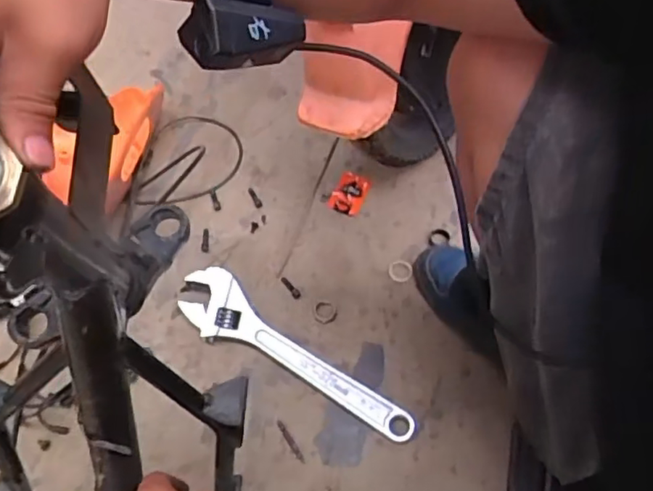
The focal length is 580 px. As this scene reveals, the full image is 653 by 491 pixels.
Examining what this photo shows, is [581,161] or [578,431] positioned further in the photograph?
[578,431]

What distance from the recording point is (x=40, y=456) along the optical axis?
2.334 feet

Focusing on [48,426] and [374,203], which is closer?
[48,426]

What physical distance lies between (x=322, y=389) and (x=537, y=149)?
1.528ft

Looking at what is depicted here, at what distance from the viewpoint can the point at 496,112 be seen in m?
0.388

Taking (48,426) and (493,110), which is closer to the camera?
(493,110)

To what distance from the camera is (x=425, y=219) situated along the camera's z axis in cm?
87.7

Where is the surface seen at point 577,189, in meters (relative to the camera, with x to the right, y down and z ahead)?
(0.162, -0.036, 0.375)

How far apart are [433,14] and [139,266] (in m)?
0.303

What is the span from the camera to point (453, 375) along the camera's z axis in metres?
0.745

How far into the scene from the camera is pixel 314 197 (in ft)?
2.940

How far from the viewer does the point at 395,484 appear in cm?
69.0

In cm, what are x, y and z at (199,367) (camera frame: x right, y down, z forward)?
(-16.9, 16.2, 76.8)

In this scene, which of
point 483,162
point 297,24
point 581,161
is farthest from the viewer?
point 483,162

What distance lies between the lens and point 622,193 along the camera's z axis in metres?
0.370

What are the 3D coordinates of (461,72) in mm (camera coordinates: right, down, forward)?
(95, -121, 406)

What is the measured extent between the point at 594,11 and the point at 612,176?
0.342 ft

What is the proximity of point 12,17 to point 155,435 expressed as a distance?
0.583 m

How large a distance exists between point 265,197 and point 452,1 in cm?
56.7

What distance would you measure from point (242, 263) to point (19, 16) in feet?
2.051

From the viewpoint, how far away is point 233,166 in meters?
0.926

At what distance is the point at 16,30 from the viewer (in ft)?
0.753

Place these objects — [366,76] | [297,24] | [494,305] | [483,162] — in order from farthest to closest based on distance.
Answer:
[366,76] > [494,305] > [483,162] > [297,24]
